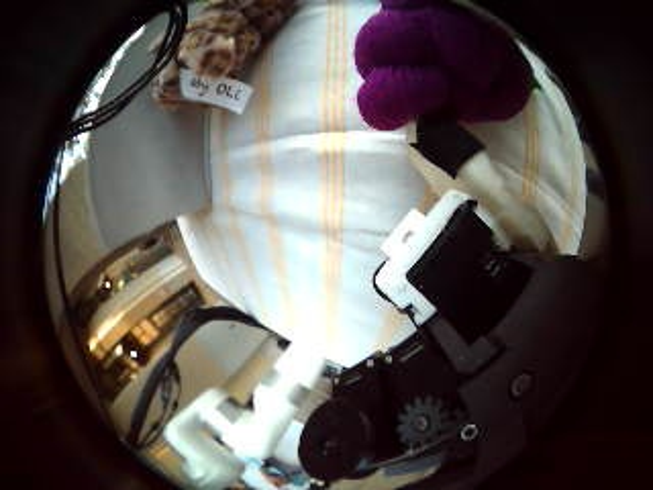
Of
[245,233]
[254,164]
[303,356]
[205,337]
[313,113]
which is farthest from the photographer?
[205,337]

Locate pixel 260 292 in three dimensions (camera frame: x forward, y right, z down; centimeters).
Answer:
(22.6, -10.0, 8.1)

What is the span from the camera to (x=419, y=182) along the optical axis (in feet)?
0.25

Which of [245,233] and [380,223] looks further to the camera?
[245,233]

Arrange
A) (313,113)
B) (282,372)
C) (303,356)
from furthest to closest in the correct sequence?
(303,356), (282,372), (313,113)

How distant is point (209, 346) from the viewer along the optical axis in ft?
8.45

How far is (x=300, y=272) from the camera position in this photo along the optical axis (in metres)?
0.15

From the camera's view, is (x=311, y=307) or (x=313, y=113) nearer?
(x=313, y=113)

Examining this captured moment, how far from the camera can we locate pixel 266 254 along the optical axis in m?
0.17

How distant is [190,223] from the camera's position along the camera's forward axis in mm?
271

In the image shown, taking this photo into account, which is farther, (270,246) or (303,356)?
(303,356)

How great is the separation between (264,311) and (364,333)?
18.5 centimetres

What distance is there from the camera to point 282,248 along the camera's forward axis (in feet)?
0.50

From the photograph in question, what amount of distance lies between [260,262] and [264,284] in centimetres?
4.2

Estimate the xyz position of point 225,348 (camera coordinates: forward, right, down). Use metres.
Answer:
(2.586, -2.167, 2.352)

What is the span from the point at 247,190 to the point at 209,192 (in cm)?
8.6

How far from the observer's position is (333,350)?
20.4 centimetres

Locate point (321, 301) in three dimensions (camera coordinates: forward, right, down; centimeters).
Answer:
(16.1, -0.3, 6.5)

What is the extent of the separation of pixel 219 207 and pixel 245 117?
0.12 meters

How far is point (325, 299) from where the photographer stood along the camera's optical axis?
156 mm

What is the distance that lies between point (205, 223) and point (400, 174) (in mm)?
292

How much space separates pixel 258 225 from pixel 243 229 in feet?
0.10

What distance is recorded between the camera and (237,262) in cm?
21.8
